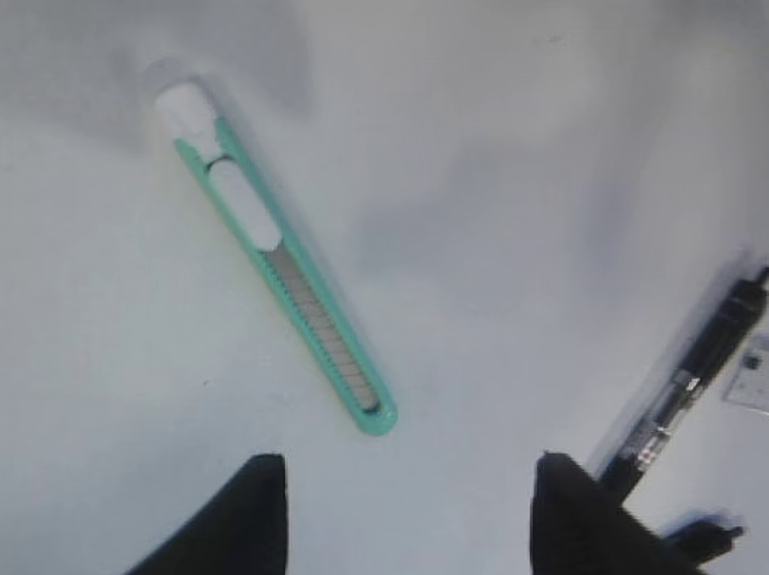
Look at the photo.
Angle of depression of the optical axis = 67 degrees
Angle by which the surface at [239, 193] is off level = 5 degrees
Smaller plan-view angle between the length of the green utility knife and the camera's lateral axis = 61 degrees
